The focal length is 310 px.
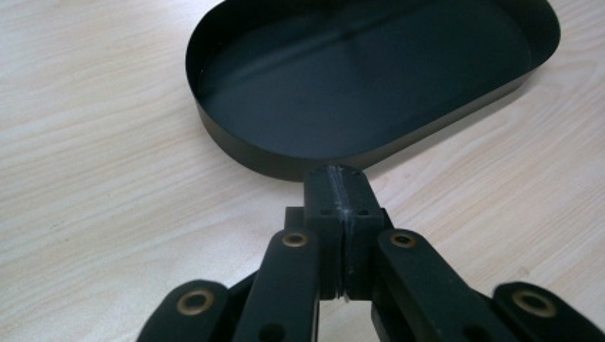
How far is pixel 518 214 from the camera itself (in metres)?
0.194

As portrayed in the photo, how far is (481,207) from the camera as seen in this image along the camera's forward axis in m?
0.193

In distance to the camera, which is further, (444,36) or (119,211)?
(444,36)

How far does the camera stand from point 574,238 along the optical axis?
19.0 cm

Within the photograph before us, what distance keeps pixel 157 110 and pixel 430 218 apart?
18.8 centimetres

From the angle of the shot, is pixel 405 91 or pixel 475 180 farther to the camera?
pixel 405 91

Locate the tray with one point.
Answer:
(370,77)

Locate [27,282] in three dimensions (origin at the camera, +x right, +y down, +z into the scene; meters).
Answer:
(-0.135, 0.056, 0.152)

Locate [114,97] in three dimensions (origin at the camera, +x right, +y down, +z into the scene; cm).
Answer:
(-12.5, -4.9, 20.7)

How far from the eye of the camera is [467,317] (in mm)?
50

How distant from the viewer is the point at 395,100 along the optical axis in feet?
0.736

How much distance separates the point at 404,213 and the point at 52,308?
0.191 meters

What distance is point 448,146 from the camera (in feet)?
0.698

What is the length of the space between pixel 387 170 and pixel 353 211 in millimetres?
125

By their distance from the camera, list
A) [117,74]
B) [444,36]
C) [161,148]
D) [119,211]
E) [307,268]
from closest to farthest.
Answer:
[307,268]
[119,211]
[161,148]
[117,74]
[444,36]

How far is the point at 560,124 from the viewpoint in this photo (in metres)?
0.232

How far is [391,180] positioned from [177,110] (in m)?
0.148

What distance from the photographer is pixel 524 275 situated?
0.176m
